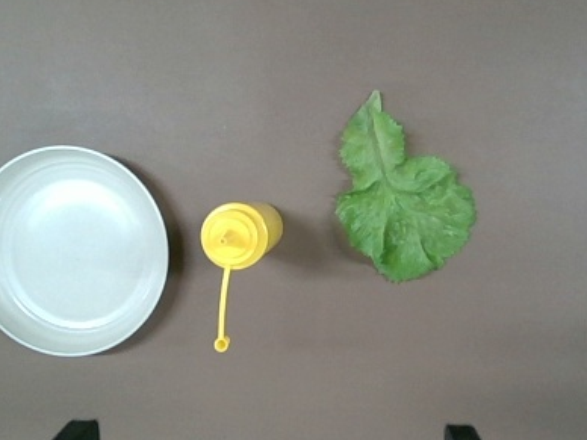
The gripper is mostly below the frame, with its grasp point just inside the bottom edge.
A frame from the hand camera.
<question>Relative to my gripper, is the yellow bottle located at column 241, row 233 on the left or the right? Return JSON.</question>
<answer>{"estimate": "left"}</answer>
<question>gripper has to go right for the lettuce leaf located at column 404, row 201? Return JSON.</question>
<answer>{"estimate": true}</answer>
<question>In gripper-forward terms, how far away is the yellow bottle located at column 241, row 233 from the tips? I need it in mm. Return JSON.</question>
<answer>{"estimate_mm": 244}</answer>
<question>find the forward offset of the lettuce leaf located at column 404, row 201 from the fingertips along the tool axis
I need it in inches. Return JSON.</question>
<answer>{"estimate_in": 15}</answer>
